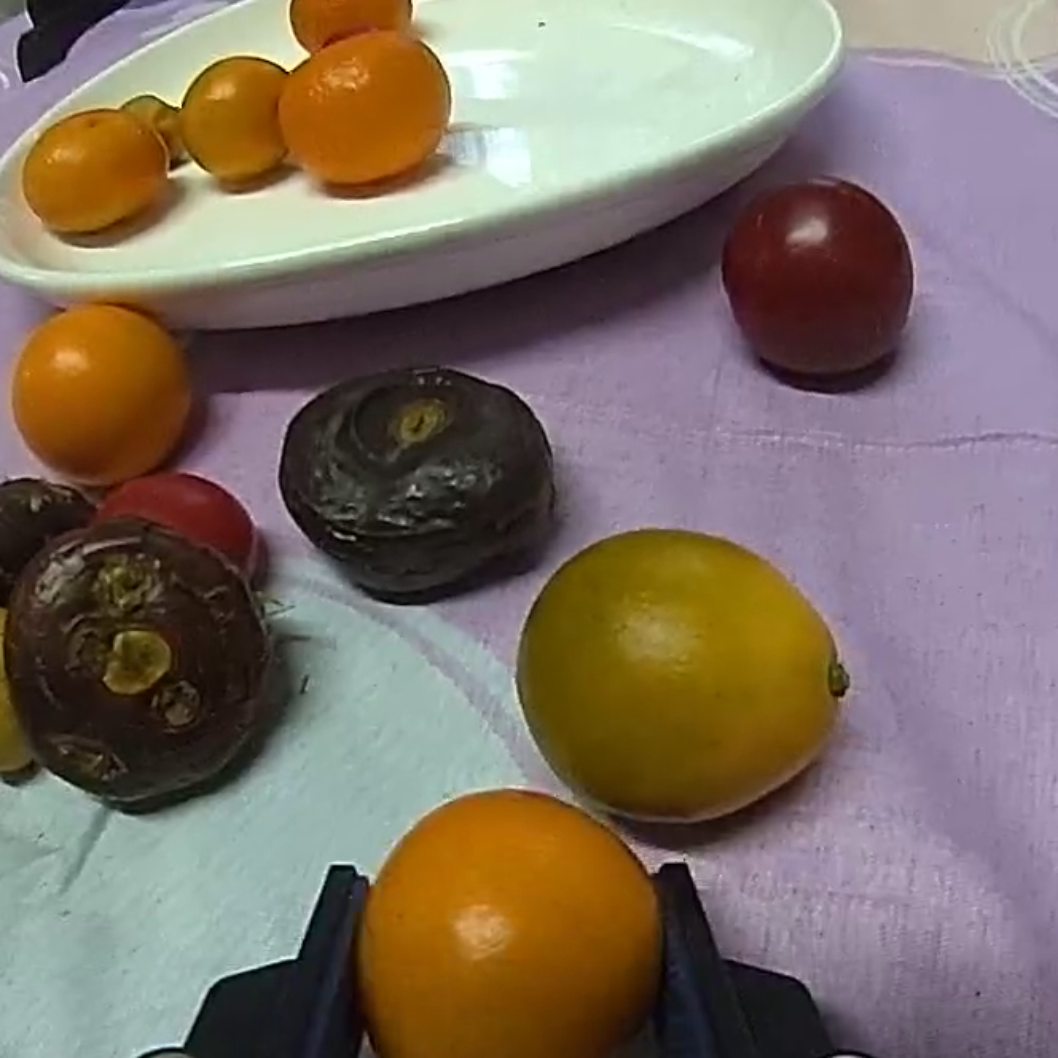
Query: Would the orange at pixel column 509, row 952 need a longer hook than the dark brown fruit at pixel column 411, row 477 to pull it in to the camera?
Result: no
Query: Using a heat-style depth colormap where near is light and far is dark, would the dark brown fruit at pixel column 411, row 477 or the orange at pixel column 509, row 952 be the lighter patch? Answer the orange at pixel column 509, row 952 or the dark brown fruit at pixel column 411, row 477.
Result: the orange
